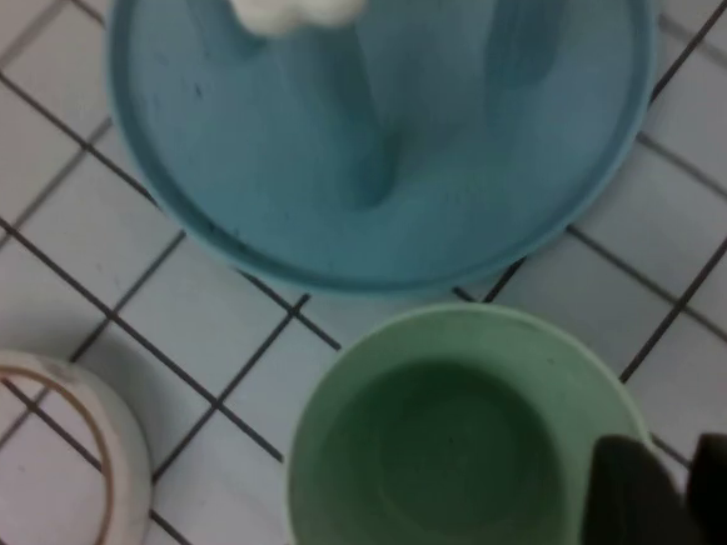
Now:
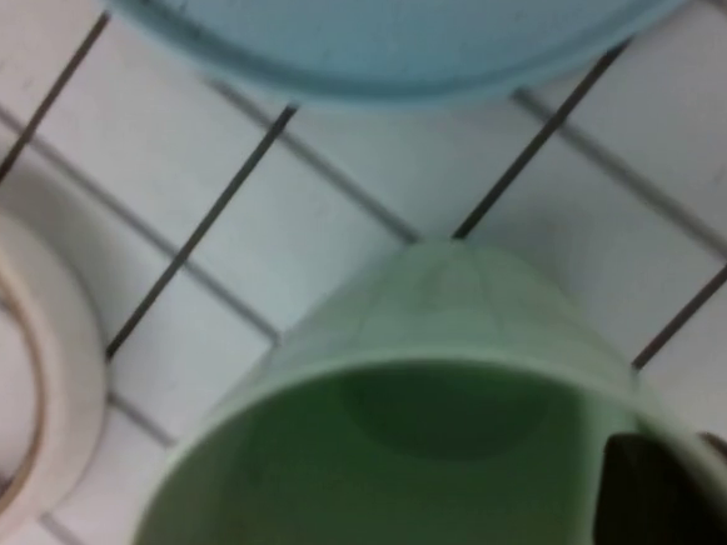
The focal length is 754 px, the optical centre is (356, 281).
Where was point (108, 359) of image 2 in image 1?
[153, 482]
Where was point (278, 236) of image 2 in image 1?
[291, 386]
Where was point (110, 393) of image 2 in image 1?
[152, 510]
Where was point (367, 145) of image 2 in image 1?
[357, 322]
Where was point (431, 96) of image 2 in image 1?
[400, 291]
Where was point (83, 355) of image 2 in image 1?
[140, 475]
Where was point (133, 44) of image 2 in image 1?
[197, 255]
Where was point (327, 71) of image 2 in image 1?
[330, 274]
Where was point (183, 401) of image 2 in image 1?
[211, 516]
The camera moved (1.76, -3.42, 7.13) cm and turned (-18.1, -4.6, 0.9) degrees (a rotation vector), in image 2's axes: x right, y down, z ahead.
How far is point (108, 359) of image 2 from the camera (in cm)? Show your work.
Match in image 1: (153, 482)
Lens distortion: small
Without the rotation = (153, 482) rotated by (18.1, 4.6, -0.9) degrees = (224, 240)
Parallax in y = 240 - 359 = -119 px
Pixels from centre = 240 - 281 = -41 px
Depth = (focal length * move down - pixels from centre * move ahead) / parallax = (754 * (-3.42) - (-41) * 7.13) / (-119) = (-2578.68 - (-292.33)) / (-119) = -2286.35 / (-119) = 19.2 cm
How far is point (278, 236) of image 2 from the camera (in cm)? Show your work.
Match in image 1: (291, 386)
Lens distortion: small
Without the rotation = (291, 386) rotated by (18.1, 4.6, -0.9) degrees = (352, 146)
Parallax in y = 146 - 236 = -90 px
Pixels from centre = 146 - 281 = -135 px
Depth = (focal length * move down - pixels from centre * move ahead) / parallax = (754 * (-3.42) - (-135) * 7.13) / (-90) = (-2578.68 - (-962.55)) / (-90) = -1616.13 / (-90) = 18.0 cm
